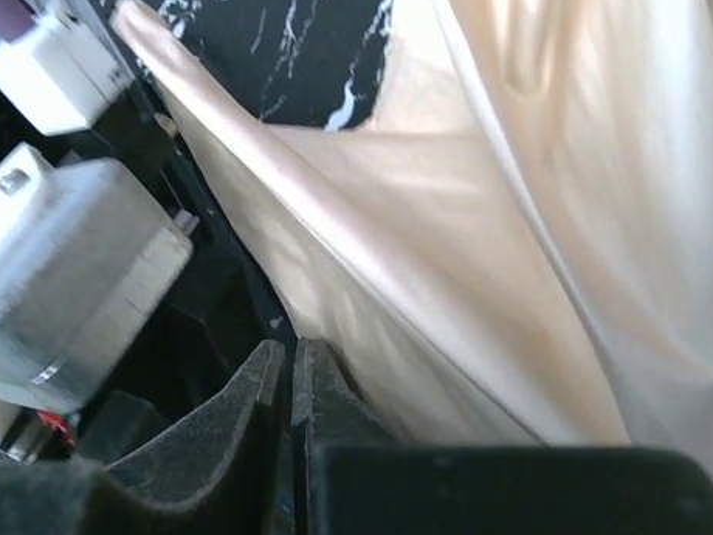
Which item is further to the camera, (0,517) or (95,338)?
(95,338)

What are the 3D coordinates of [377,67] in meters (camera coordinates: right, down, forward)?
(0.008, -0.077, 0.260)

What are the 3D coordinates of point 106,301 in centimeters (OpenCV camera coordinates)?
(-4.6, 0.6, 12.0)

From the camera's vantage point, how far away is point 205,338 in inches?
6.92

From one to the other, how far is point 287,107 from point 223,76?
0.175 ft

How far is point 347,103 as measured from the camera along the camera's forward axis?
0.893 ft

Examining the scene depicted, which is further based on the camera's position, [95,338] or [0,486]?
[95,338]

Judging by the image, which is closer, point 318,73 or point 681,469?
point 681,469

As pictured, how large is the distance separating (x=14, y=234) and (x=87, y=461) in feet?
0.209

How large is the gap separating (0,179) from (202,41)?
0.794ft

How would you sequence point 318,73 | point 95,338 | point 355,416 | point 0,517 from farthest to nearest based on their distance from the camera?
1. point 318,73
2. point 95,338
3. point 355,416
4. point 0,517

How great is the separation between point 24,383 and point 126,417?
0.139ft

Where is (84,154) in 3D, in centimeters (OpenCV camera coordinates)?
(-5.4, -2.3, 13.1)

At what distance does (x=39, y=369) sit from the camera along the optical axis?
0.113 m

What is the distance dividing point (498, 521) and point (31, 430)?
0.483 feet

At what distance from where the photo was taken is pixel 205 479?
0.072 m

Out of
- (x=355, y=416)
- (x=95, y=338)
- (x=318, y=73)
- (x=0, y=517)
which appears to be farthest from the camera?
(x=318, y=73)

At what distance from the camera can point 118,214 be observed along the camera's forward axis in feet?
0.396

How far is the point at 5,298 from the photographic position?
105 mm

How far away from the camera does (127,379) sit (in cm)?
16.5

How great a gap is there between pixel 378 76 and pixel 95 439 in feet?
0.560

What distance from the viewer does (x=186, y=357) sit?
18.1 cm

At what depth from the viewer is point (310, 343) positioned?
0.140 metres
